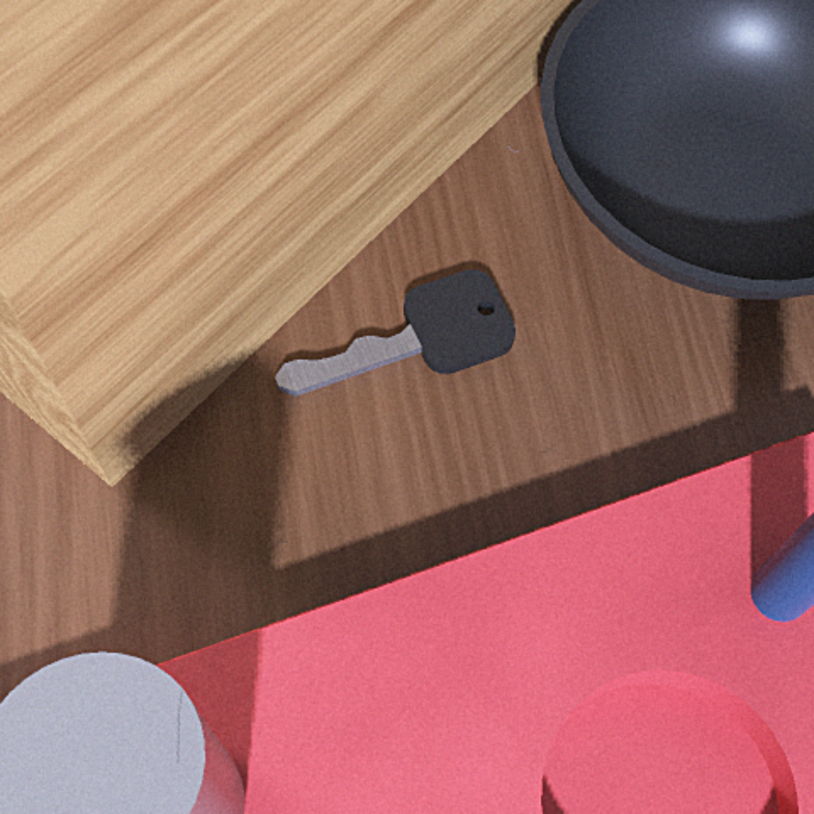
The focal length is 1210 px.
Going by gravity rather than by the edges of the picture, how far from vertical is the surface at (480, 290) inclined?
90 degrees.
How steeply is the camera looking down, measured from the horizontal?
65 degrees.
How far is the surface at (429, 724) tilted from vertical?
90 degrees.
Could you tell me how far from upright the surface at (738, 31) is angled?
39 degrees.
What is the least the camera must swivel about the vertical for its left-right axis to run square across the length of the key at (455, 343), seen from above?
65 degrees.
